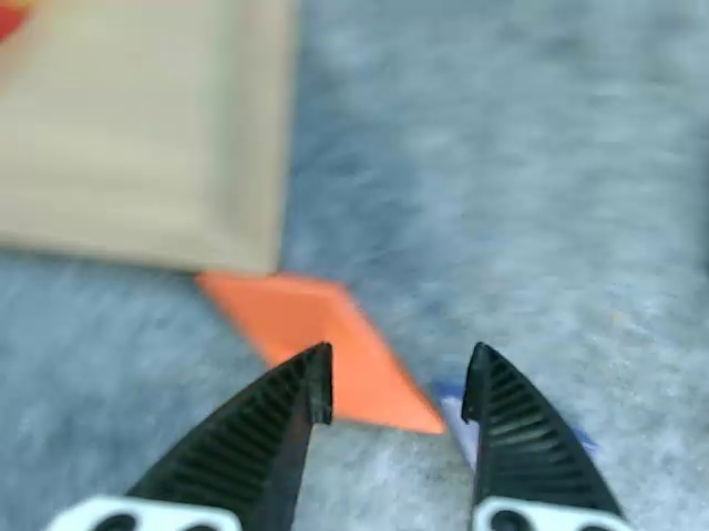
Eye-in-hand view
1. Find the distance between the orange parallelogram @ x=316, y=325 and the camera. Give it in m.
0.128 meters.
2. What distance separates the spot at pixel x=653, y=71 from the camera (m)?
0.124 meters.
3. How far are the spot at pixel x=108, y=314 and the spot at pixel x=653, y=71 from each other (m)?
0.152 meters.
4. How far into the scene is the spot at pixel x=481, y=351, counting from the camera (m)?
0.116 meters.
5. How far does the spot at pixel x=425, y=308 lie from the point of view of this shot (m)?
0.134 meters.
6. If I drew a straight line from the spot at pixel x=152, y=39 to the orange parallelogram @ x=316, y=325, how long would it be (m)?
0.079 meters.
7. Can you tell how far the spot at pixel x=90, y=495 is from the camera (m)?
0.142 meters.
